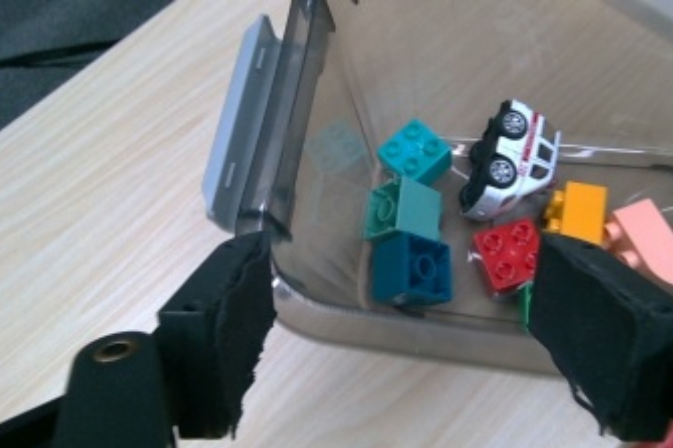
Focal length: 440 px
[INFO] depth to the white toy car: 219 mm
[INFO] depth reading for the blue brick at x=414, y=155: 252 mm
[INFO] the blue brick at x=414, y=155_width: 34 mm
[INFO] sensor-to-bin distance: 265 mm
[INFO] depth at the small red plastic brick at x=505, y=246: 227 mm
